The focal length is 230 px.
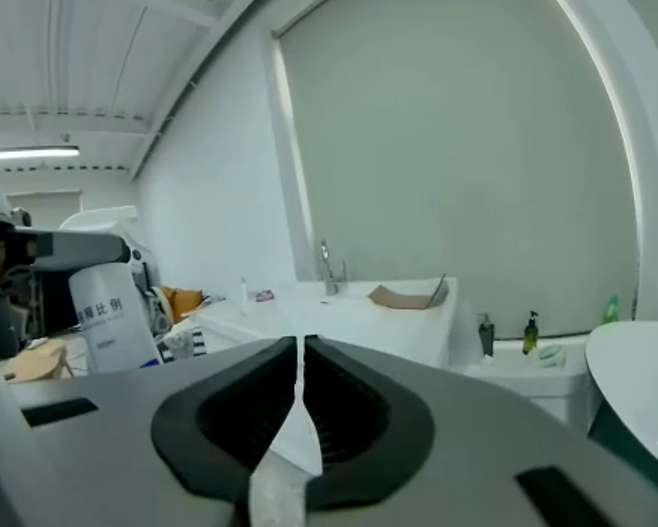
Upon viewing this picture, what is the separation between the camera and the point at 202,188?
1.725 m

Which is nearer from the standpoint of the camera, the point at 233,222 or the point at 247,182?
the point at 247,182

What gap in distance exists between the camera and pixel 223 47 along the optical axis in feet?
4.143

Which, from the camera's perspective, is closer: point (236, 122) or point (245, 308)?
point (245, 308)

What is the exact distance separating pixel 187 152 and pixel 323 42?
1656mm

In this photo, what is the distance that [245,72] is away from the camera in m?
1.177

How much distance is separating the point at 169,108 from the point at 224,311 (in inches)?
95.12

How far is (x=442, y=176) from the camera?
2.990ft

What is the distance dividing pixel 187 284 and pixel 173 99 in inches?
81.14

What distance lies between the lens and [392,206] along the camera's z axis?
1068mm

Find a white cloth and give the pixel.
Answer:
[280, 511]

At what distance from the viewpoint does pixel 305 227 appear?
1.336 m

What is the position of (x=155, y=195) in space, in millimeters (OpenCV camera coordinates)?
(-2458, -881, 2581)

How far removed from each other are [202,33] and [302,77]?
113.4 cm

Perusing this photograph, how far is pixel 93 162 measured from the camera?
2466mm

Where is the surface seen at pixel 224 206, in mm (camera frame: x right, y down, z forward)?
(-781, -412, 1549)

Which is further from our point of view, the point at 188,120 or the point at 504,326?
the point at 188,120

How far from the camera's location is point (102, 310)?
139 mm
